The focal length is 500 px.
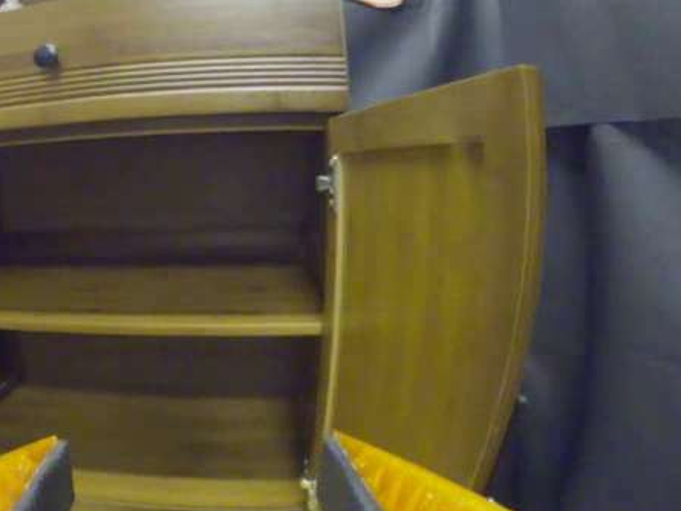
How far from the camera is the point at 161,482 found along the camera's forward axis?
1.880ft

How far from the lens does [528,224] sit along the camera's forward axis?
0.614 ft

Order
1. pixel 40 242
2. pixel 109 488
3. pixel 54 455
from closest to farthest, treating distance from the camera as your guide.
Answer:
pixel 54 455 < pixel 109 488 < pixel 40 242

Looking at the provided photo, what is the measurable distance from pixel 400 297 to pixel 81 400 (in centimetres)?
71.9

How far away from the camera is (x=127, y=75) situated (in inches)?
15.57

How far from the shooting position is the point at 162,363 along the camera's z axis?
2.796 feet

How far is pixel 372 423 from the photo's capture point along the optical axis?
381 millimetres

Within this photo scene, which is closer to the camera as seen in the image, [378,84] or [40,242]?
[40,242]

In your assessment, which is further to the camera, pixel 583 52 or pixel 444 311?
pixel 583 52

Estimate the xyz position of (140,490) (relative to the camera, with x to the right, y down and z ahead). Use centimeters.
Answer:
(-24.7, 36.5, 54.6)

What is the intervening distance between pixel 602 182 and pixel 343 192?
0.650m

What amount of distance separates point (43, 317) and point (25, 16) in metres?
0.370

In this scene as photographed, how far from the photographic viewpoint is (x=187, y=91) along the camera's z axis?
16.11 inches

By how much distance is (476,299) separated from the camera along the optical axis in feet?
0.768

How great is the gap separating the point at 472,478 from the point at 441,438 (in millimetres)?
43

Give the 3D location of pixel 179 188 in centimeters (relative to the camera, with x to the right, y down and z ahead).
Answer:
(-27.4, -13.2, 80.1)

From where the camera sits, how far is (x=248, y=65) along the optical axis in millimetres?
417

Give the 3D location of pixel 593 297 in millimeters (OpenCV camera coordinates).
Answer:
(526, 92, 903)

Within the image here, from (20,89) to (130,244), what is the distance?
0.453 meters

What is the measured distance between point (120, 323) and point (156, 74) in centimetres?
28.6

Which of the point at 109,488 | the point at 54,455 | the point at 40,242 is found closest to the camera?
the point at 54,455

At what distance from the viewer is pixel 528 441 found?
1.100 m

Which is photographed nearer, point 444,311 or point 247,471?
point 444,311
